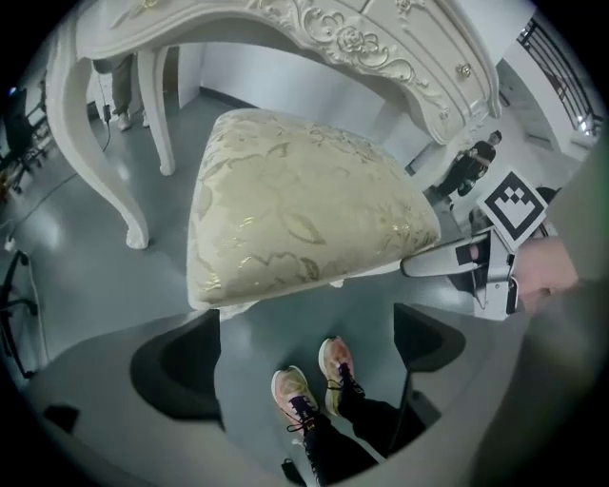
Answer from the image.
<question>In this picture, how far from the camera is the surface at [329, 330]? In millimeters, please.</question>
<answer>441mm</answer>
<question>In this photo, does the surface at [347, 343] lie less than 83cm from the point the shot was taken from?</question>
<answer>Yes</answer>
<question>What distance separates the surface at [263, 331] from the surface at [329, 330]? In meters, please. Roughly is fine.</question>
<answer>0.22m</answer>
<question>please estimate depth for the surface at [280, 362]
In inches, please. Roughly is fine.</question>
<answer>14in</answer>
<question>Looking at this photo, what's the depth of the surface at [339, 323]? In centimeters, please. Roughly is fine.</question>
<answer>46cm</answer>
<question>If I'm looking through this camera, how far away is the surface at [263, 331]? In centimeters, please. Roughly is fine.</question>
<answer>37cm</answer>
